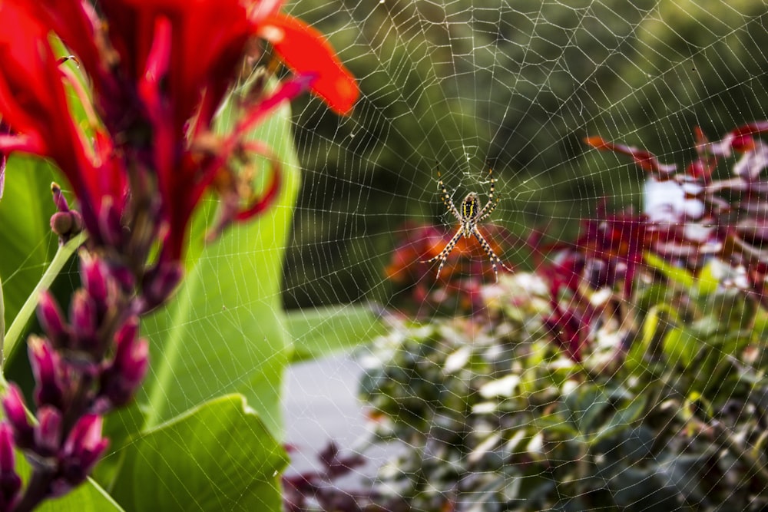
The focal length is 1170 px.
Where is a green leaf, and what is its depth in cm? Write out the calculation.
Location: (228, 307)
Endpoints: (193, 406), (288, 107)
Size in pixels = √((288 − 193)² + (406 − 107)²) = 314 px
Physical size ≈ 18.0 cm
Depth = focal length × physical size / size in pixels = 1170 × 18.0 / 314 = 67.1 cm
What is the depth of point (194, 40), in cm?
35.0
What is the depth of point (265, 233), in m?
0.675
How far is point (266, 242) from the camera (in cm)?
67.5
